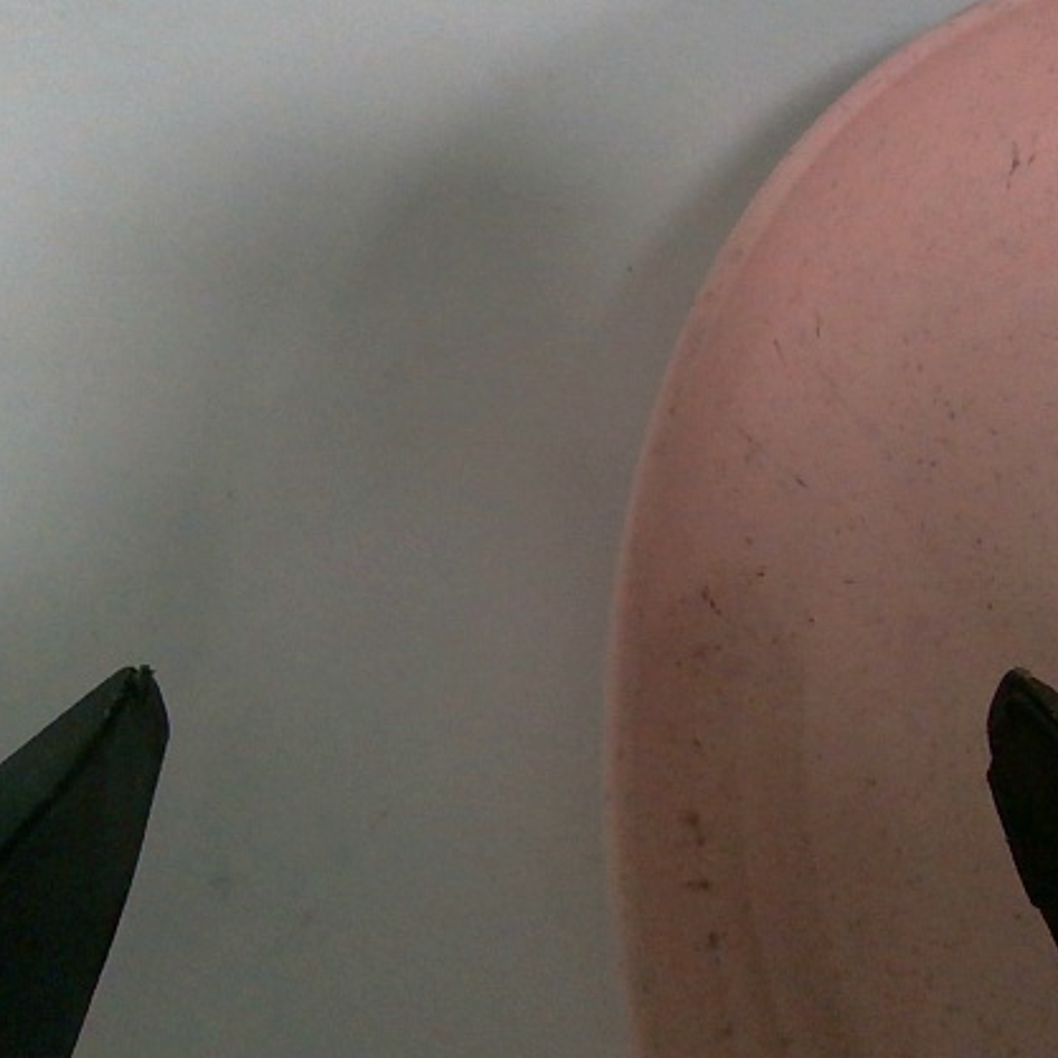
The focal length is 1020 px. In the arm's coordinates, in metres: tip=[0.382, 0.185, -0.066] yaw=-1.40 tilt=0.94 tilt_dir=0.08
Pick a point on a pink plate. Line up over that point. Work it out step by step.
Pink plate: at (973, 554)
Going straight down, the gripper lands at: (515, 710)
Gap right in the picture ≈ 0.061 m
Gap up in the picture ≈ 0.022 m
Picture right, in the arm's axes = (cos(yaw), sin(yaw)) = (cos(-1.40), sin(-1.40)) = (0.170, -0.985)
Picture up, in the arm's axes = (-sin(yaw), cos(yaw)) = (0.985, 0.170)
Move = gap right × picture right + gap up × picture up = 0.061 × (0.170, -0.985) + 0.022 × (0.985, 0.170) = (0.032, -0.056) m
Goal = tip + move = (0.382, 0.185) + (0.032, -0.056) = (0.414, 0.129) m
Length of the move = √(0.032² + (-0.056)²) = 0.064 m
Lined up already (within 0.02 m)? 0.064 ≥ 0.02, so no
